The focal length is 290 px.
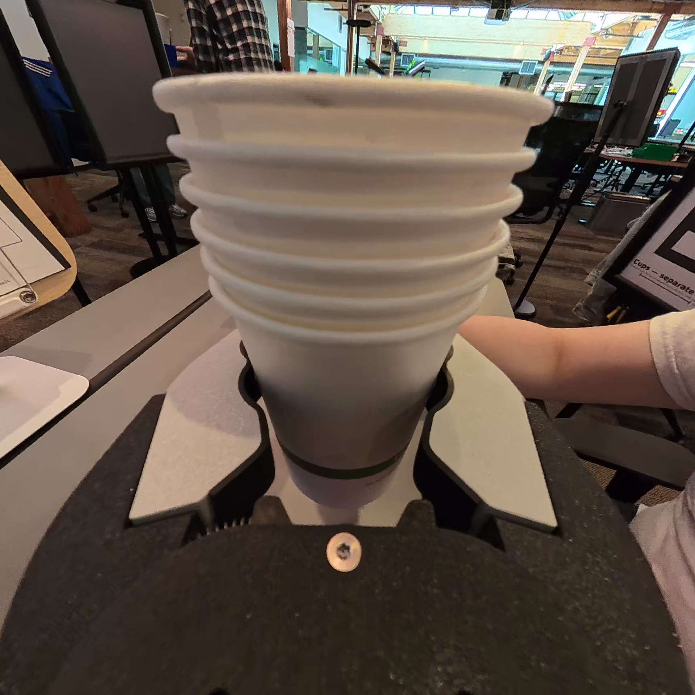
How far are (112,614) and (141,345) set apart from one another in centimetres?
48.8

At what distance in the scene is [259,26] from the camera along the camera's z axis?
1856 millimetres

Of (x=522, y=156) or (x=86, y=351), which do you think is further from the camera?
(x=86, y=351)

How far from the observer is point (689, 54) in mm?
4539

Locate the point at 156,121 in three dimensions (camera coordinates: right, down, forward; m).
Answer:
(-0.487, -0.575, 0.743)

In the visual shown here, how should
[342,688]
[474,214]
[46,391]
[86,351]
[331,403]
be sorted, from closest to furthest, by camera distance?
1. [342,688]
2. [474,214]
3. [331,403]
4. [46,391]
5. [86,351]

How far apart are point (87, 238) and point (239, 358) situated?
319.8 centimetres

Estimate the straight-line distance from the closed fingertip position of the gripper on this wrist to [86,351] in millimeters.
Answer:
469

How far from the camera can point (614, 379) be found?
0.328m

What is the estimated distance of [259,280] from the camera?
0.064m

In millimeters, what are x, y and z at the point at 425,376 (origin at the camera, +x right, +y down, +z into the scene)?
(24, 9, 89)

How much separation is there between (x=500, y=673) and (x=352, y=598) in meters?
0.021

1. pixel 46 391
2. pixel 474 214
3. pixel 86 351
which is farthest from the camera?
pixel 86 351

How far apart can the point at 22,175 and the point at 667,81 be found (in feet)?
7.400

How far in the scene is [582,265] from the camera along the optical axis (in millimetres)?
2667

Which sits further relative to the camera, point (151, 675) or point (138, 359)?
point (138, 359)

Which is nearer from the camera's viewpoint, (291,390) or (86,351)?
(291,390)

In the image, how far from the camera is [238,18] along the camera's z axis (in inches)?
68.91

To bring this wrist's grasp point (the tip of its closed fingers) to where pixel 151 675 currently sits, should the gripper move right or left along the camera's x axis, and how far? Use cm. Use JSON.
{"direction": "left", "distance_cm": 2.4}

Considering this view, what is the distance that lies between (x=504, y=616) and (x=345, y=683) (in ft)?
0.079

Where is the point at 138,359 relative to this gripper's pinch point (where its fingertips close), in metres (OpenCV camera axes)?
(-0.300, 0.025, 0.274)

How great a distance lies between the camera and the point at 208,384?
91 millimetres

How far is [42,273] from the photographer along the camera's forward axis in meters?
0.299

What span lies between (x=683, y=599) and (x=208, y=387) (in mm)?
463

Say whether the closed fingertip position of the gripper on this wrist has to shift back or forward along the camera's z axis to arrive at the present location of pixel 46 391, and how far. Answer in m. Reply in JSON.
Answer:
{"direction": "forward", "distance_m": 0.216}

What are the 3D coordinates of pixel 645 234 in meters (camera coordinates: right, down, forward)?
(0.625, -0.237, 0.611)

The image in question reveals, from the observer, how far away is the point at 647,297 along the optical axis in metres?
0.628
